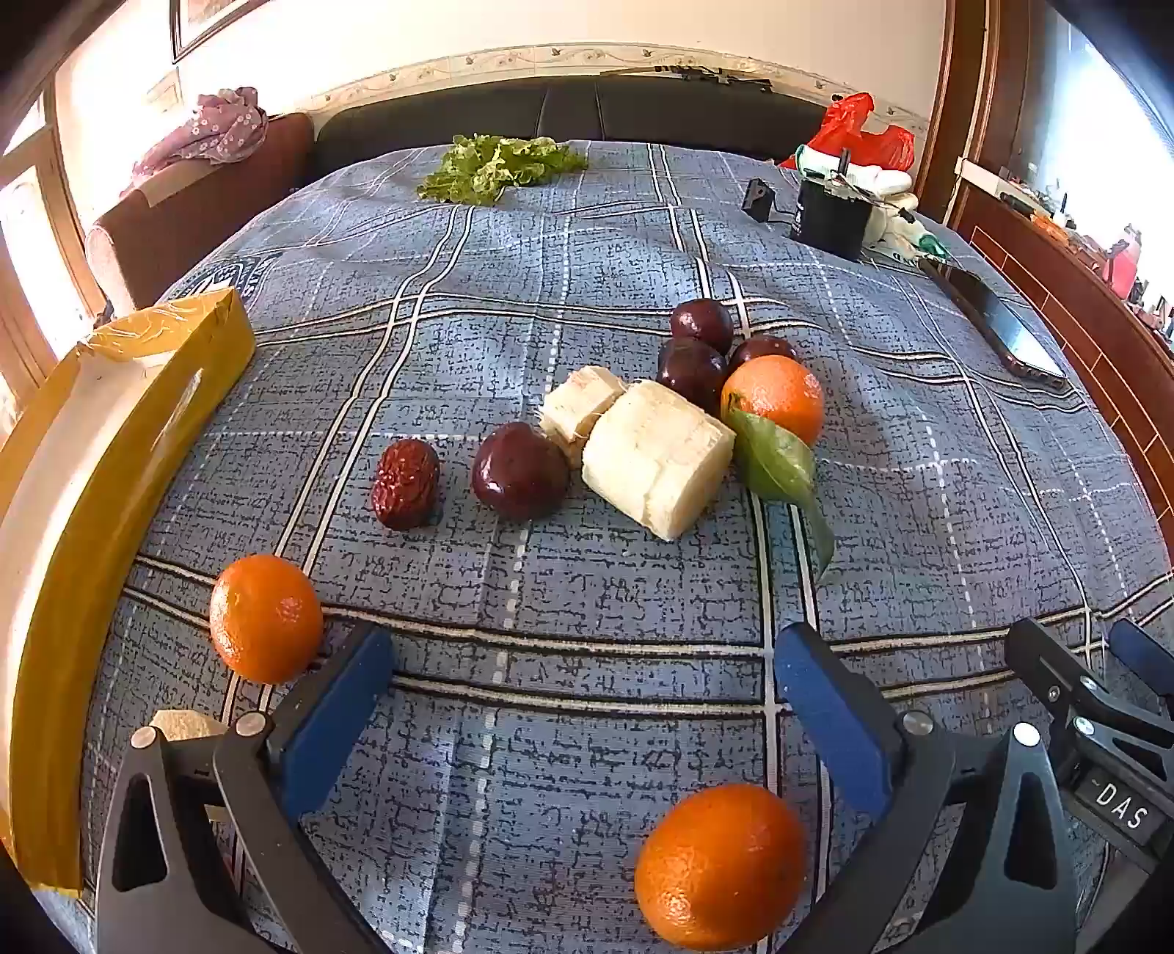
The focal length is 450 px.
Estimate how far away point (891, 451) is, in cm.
14.5
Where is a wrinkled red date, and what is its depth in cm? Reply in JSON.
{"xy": [406, 483], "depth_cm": 12.4}
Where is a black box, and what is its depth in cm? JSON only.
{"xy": [833, 213], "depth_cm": 23.2}
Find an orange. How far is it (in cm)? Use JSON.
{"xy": [720, 865], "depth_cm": 5.5}
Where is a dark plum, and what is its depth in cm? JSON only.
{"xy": [519, 472], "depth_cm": 12.3}
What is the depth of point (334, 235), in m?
0.286
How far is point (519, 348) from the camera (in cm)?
17.6
